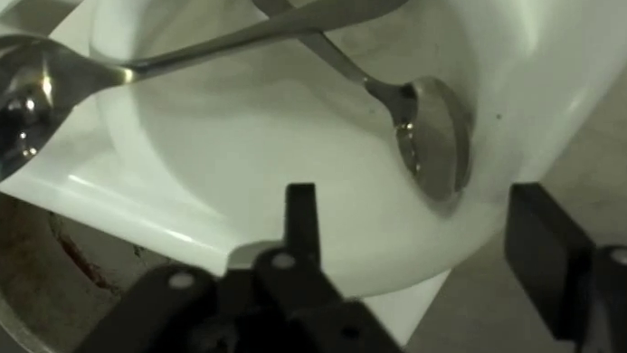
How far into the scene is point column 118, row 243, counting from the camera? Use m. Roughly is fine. 0.36 meters
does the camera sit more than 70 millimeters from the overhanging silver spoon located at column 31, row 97 Yes
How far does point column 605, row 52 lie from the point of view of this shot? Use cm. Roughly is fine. 15 centimeters
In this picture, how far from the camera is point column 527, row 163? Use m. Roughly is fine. 0.17 meters
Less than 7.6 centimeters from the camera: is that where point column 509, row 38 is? No
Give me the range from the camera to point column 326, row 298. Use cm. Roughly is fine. 11 centimeters
